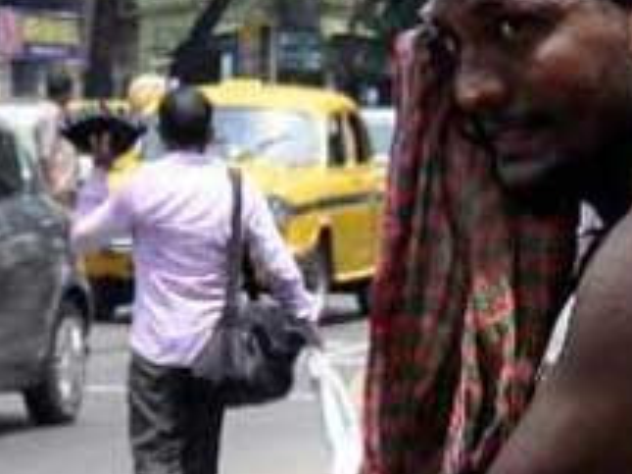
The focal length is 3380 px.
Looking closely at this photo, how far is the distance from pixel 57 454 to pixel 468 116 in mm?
13481

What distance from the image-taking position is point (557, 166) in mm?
2711

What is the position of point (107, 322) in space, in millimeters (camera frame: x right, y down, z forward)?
(-1674, 684, 27136)

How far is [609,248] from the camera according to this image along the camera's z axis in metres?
2.65

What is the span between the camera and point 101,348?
79.2 ft

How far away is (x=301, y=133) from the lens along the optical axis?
2718 centimetres

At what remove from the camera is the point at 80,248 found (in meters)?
11.4

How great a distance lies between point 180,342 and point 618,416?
305 inches

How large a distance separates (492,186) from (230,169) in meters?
8.00

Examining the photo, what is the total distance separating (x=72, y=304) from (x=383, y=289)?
49.1 ft

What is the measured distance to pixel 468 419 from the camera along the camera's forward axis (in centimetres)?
276

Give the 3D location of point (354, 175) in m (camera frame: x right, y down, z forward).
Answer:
(0.31, -0.50, 27.54)

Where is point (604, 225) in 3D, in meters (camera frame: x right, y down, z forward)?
(0.24, -0.01, 2.78)

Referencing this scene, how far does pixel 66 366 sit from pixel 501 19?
49.7ft

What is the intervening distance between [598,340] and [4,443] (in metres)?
14.1

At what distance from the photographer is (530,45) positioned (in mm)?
2689

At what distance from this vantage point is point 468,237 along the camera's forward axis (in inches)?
110

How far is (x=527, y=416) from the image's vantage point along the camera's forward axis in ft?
8.75
